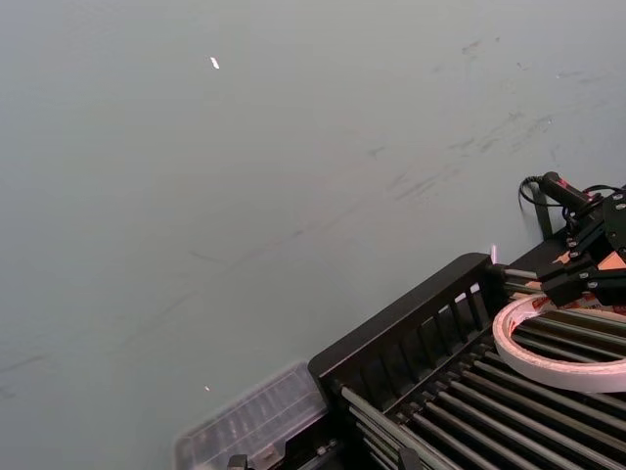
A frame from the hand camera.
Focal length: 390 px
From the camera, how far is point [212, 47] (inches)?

approx. 13.0 in

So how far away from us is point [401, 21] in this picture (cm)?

approx. 39.2 cm

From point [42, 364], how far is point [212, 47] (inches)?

approx. 13.5 in

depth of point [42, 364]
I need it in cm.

approx. 37.7 cm

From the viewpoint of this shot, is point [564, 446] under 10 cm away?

no

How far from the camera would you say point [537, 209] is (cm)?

approx. 58.3 cm

